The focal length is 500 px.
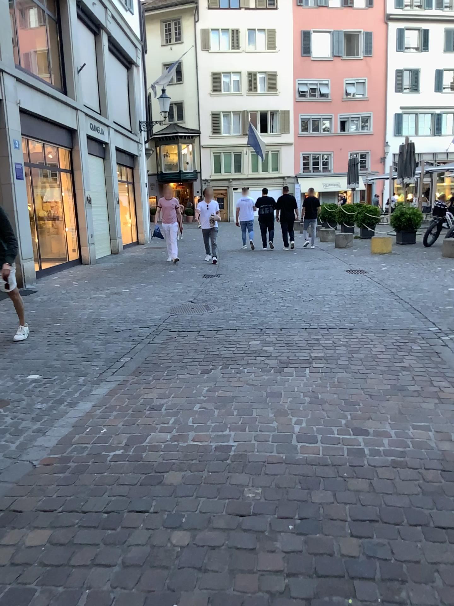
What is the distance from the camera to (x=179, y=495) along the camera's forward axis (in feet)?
7.41

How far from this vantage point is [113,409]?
11.0 ft

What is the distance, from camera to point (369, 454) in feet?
8.34

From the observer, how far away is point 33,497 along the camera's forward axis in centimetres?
235

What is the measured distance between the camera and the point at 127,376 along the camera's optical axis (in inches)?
158

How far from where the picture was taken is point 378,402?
3.22 m

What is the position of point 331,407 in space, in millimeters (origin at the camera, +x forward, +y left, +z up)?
(3168, -663, -699)

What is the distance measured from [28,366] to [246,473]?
8.78ft

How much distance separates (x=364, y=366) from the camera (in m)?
3.95

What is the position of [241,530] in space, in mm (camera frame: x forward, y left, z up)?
(1984, -60, -924)

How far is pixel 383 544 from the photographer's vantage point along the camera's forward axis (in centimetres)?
187

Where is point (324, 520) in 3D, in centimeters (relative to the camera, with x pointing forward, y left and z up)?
(202, -39, -90)

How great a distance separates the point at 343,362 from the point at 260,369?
0.68 m

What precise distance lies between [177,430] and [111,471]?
1.71ft

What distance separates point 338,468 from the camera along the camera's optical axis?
2.42 meters

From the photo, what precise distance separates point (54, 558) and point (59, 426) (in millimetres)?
1321

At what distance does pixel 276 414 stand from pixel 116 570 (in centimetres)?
150
